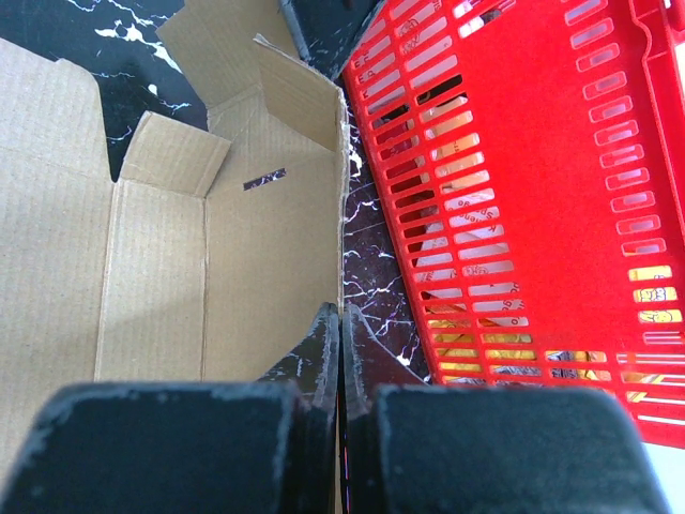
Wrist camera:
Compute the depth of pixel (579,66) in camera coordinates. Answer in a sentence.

Pixel (579,66) lies at roughly 0.270m from the camera.

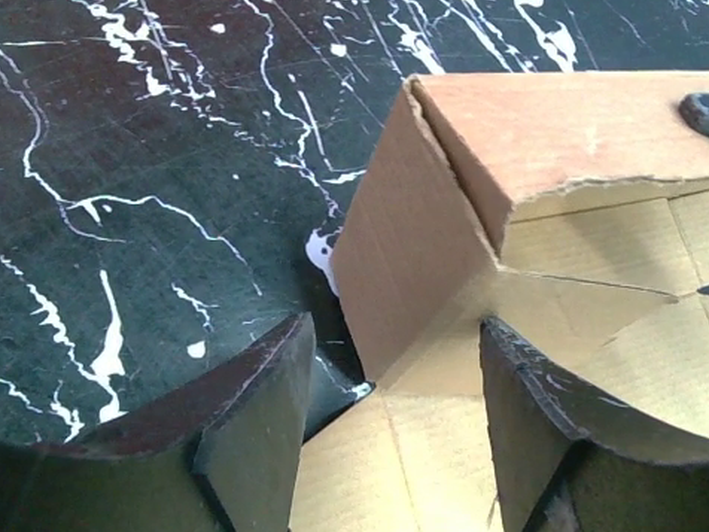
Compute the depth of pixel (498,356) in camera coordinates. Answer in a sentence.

Pixel (498,356) lies at roughly 0.125m from the camera.

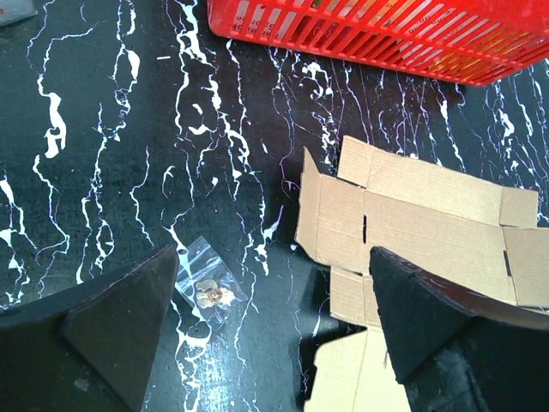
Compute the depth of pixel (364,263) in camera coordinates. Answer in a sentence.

Pixel (364,263) lies at roughly 0.318m from the camera.

